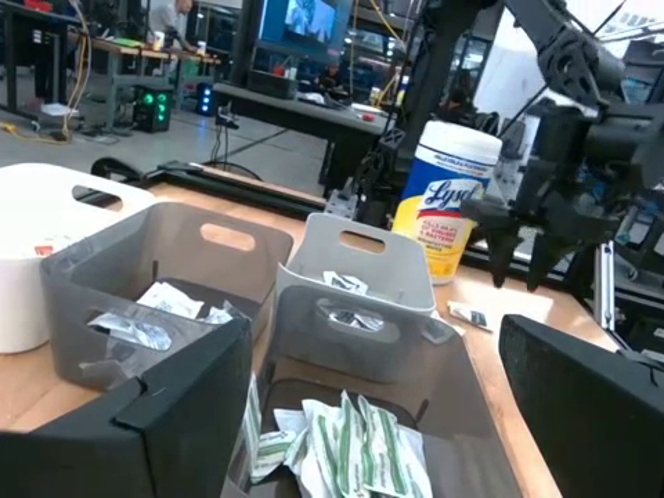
<question>How far off is the yellow canister near [451, 159] from whoever took this picture? Roughly is fine. Don't use digits.</question>
<answer>fifty-six centimetres</answer>
<question>Say the depth of the spot at pixel [461, 169]. Roughly is fine. Don't use digits.</question>
<answer>fifty-six centimetres</answer>
<question>What's the depth of the spot at pixel [46, 68] in this frame? Roughly is fine. Don't use digits.</question>
<answer>three hundred seventy-six centimetres</answer>
<question>Who's closer to the camera, the spot at pixel [316, 38] or the spot at pixel [430, 91]?</question>
<answer>the spot at pixel [430, 91]</answer>
<question>is the camera less than 55 centimetres away from the spot at pixel [227, 105]</question>
<answer>nope</answer>
<question>the depth at the spot at pixel [161, 425]? Roughly is fine. Don't use digits.</question>
<answer>six centimetres</answer>
